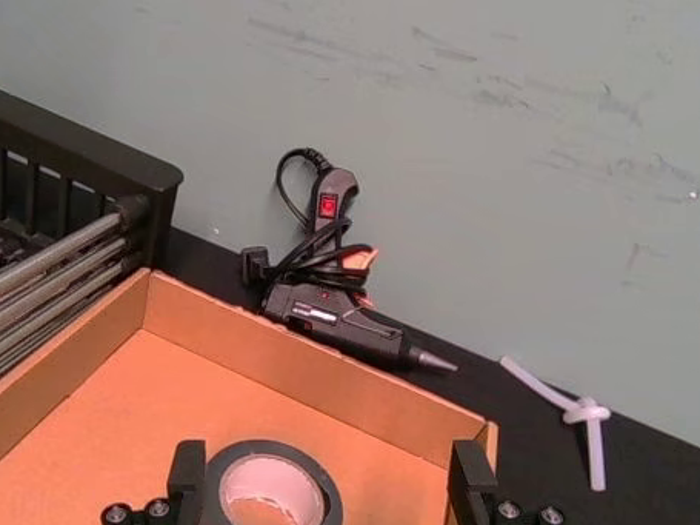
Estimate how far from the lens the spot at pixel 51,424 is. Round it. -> Close to 26cm.
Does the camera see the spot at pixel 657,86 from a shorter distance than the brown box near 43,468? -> No.
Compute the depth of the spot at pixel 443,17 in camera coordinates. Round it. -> Maybe 33cm.
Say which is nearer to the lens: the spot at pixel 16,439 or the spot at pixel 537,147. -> The spot at pixel 16,439 sits closer.
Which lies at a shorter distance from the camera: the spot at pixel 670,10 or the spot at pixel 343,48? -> Closer: the spot at pixel 670,10
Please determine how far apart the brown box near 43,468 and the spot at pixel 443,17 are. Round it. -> Close to 30cm.
